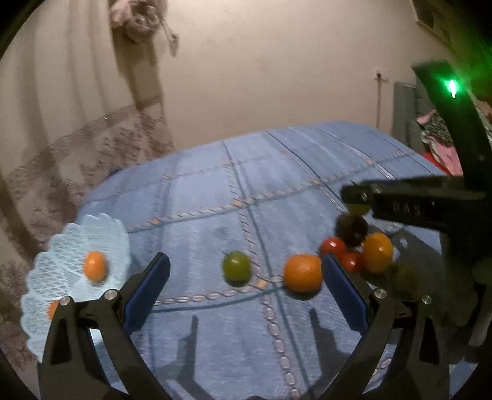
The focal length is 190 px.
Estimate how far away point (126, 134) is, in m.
0.577
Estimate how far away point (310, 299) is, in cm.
15.0
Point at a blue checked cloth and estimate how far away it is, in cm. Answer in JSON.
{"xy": [215, 191], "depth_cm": 30.2}
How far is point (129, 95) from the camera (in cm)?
74.4
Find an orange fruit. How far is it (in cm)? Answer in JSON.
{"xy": [303, 272], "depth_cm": 14.4}
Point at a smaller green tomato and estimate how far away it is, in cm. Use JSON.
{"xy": [236, 267], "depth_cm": 16.8}
